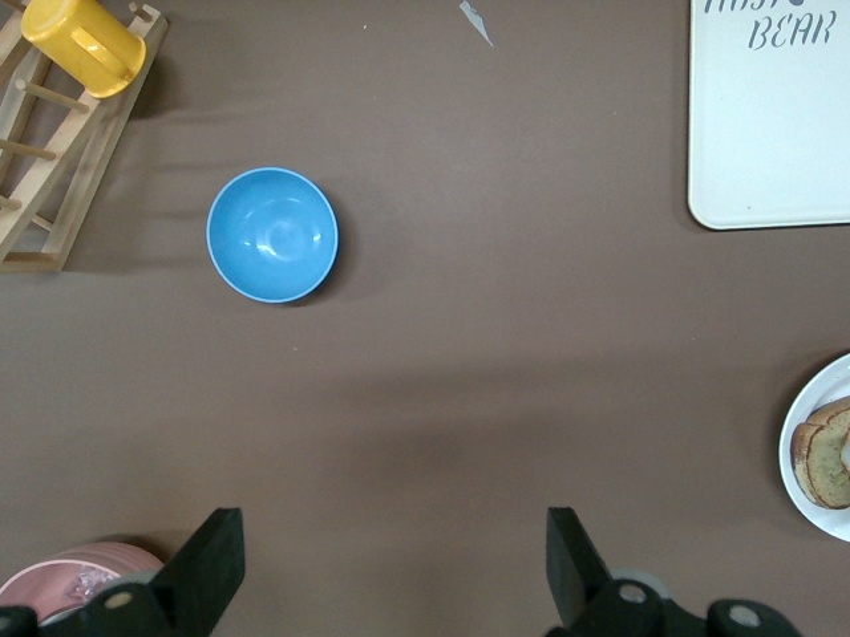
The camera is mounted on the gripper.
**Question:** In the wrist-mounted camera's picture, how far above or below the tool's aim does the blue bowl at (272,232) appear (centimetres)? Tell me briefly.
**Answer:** Moving 12.6 centimeters up aligns it.

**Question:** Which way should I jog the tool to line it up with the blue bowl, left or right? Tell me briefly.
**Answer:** left

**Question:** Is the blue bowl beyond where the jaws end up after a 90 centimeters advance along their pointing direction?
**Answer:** No.

